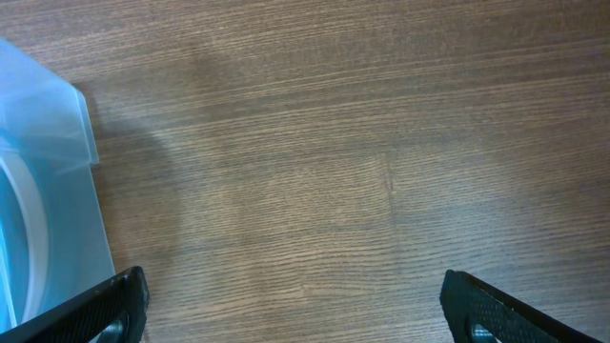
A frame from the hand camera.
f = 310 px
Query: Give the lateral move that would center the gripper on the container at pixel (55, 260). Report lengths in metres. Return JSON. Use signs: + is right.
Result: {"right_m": -0.142}
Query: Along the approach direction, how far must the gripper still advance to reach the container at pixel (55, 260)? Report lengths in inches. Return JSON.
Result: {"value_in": 2.6}
